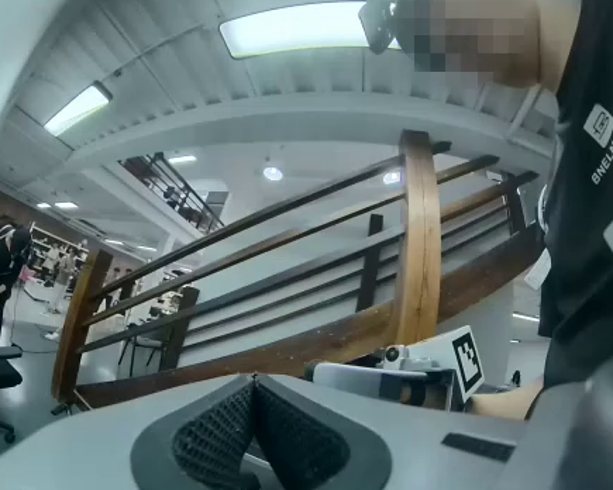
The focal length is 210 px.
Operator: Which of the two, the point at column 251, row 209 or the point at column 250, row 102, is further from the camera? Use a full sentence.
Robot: Of the point at column 251, row 209 and the point at column 250, row 102, the more distant from the viewpoint is the point at column 251, row 209.
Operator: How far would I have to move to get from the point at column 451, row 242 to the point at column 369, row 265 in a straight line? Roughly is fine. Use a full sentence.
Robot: The estimated distance from the point at column 369, row 265 to the point at column 451, row 242 is 0.9 m.
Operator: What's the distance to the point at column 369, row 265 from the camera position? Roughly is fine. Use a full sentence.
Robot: The depth of the point at column 369, row 265 is 2.5 m.
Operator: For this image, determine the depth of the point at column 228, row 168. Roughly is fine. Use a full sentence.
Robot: Judging by eye, the point at column 228, row 168 is 4.2 m from the camera.
